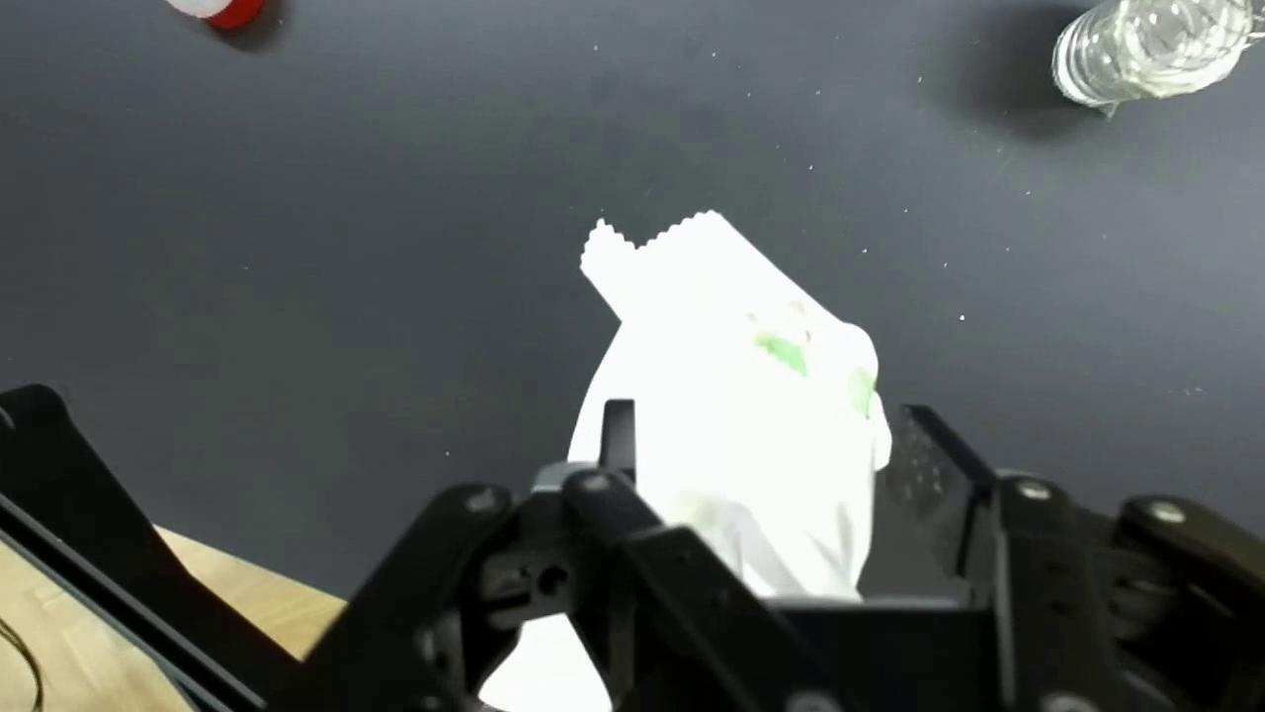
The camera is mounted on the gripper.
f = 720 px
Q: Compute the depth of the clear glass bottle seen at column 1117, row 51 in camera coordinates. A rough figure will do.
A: The depth at the clear glass bottle seen at column 1117, row 51 is 0.32 m.
